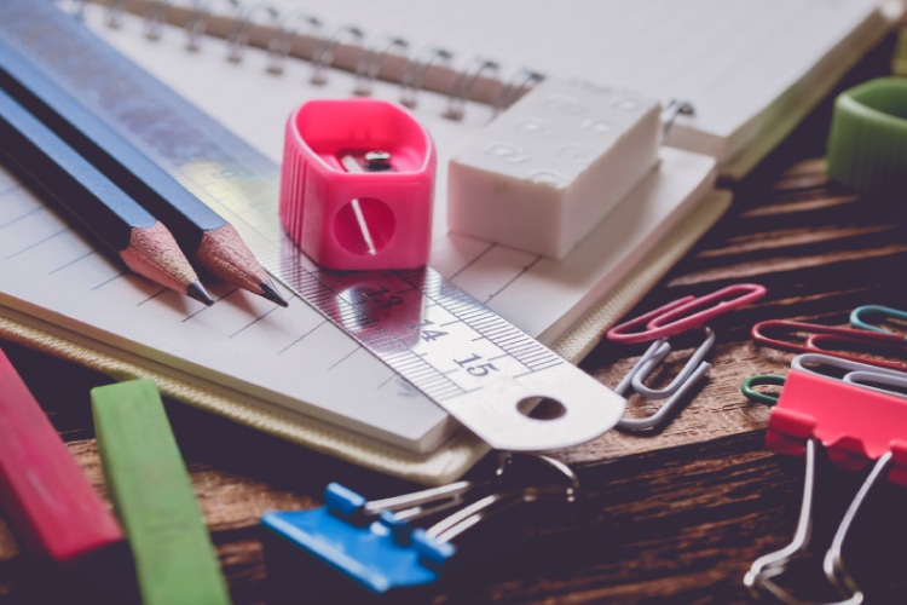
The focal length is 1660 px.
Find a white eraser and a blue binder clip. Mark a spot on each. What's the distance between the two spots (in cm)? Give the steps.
White eraser: at (552, 166), depth ≈ 28.2 cm
Blue binder clip: at (397, 530), depth ≈ 22.6 cm
Difference across the image ≈ 6.0 cm
Depth difference = 28.2 - 22.6 = 5.6 cm
Straight-line distance = √(difference across the image² + depth difference²) = √(6.0² + 5.6²) = 8.2 cm
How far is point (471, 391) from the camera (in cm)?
24.6
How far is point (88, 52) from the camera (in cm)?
34.1
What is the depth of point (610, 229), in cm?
29.3
